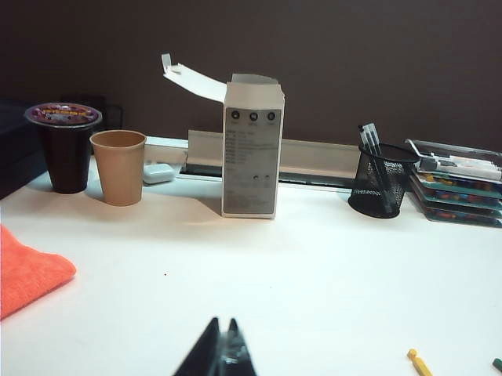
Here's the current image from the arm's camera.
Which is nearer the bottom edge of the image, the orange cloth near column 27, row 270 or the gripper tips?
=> the gripper tips
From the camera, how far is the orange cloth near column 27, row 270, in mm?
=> 359 mm
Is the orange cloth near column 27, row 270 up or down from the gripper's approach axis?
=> down
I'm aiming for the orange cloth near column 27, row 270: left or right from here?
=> left
